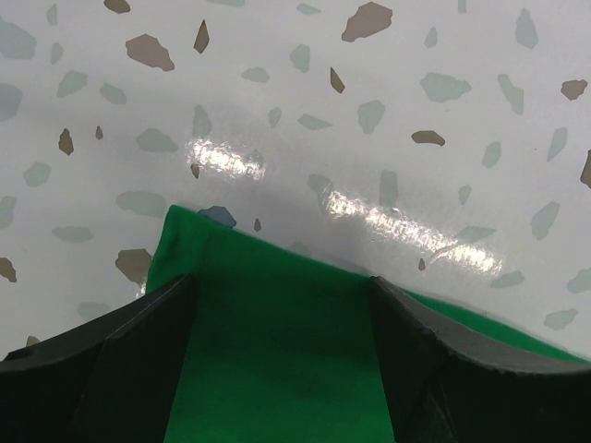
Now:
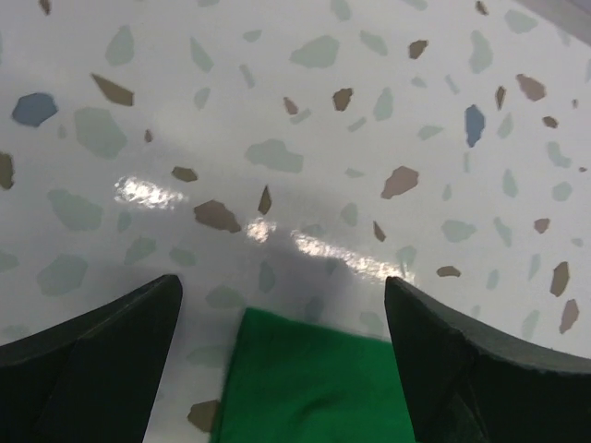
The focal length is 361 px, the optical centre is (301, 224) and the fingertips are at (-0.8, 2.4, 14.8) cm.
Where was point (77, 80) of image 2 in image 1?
out of view
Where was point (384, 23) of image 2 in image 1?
out of view
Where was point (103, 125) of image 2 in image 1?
out of view
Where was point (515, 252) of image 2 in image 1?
[529, 122]
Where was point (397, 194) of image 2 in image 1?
[363, 36]
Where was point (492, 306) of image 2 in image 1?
[489, 189]
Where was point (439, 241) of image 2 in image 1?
[416, 98]
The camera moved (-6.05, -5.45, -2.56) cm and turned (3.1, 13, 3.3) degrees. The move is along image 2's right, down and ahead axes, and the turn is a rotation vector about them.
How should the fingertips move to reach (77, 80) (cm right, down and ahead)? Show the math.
In image 1: out of view, so can't triangulate
Depth ≈ 14.1 cm
Right of the camera ≈ -8.9 cm
Down from the camera ≈ -5.7 cm
From the fingertips = (right, down, depth) − fingertips = (-8.9, -5.7, 14.1) − (-0.8, 2.4, 14.8) = (-8.1, -8.1, -0.7) cm
Would the fingertips close on that exact spot? no
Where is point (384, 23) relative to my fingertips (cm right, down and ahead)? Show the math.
In image 1: out of view, so can't triangulate
Depth ≈ 17.4 cm
Right of the camera = (x − centre x) × depth ÷ focal length = (384 − 301) × 17.4 ÷ 361 = 4.0 cm
Down from the camera = (y − centre y) × depth ÷ focal length = (23 − 224) × 17.4 ÷ 361 = -9.7 cm
From the fingertips = (right, down, depth) − fingertips = (4.0, -9.7, 17.4) − (-0.8, 2.4, 14.8) = (4.8, -12.1, 2.6) cm
Would the fingertips close on that exact spot? no
